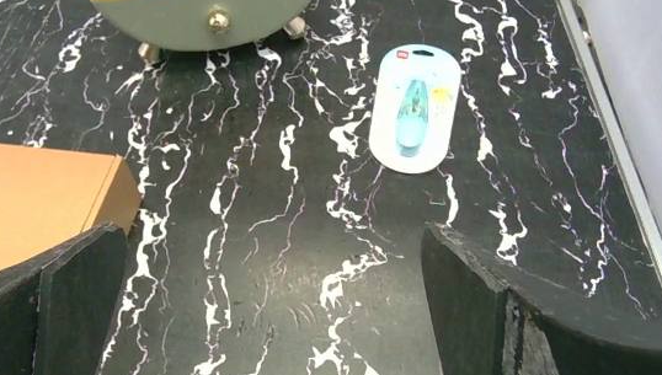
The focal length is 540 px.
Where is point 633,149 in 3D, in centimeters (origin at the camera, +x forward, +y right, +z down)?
(49.2, 27.0, -3.4)

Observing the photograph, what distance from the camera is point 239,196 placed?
0.455 metres

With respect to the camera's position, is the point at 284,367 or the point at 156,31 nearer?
the point at 284,367

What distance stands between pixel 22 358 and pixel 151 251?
0.346 meters

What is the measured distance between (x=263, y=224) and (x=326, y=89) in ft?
0.541

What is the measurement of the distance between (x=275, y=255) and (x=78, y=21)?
387 millimetres

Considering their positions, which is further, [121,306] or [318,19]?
[318,19]

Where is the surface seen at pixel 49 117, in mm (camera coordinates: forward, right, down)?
(506, -278, -69)

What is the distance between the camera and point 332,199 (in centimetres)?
45.3

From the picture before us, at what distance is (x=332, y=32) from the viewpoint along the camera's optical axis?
57.9 centimetres

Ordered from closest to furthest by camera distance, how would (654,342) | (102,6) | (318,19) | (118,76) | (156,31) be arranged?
1. (654,342)
2. (102,6)
3. (156,31)
4. (118,76)
5. (318,19)

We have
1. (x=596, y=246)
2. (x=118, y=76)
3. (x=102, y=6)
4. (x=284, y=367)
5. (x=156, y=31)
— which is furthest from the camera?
(x=118, y=76)

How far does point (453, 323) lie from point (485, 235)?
324 mm

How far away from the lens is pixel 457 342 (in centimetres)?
12.3

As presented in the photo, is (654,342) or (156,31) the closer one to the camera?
(654,342)

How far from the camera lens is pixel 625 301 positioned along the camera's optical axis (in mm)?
404

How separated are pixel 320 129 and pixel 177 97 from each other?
5.86 inches

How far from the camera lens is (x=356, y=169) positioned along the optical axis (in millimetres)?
473

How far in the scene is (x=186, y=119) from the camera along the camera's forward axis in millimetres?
506

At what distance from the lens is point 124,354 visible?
1.233 ft

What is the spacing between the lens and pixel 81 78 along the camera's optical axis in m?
0.538

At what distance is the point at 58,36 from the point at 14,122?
5.13 inches

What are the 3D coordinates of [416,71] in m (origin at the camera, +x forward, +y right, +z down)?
(0.540, 0.085, -0.117)
